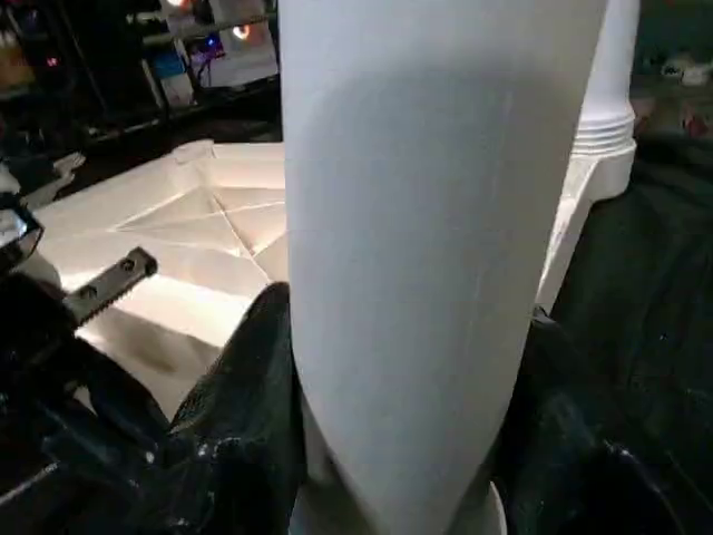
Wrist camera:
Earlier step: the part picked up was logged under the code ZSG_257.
### Estimate the distance between the camera and the tube at (433, 222).
5.0 cm

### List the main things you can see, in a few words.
White cylinder, black gripper fingers, pale tray-like piece, white ridged part

### The spot at pixel (85, 441) or the spot at pixel (413, 117): which one is farther away from the camera?
the spot at pixel (85, 441)

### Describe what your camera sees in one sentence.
A large white cylindrical object stands upright close to the camera between dark gripper fingers, with a pale, shallow tray-like piece and another white part behind it and a dim, cluttered background.

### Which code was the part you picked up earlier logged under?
The part was logged under the code ZSG_257.

### 2.6 cm: is the spot at pixel (576, 389) farther than that from the camera? Answer yes or no.
yes

### How far is the spot at pixel (321, 165) from me, looking through this camera?
5.2 cm

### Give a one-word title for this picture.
Cylinder

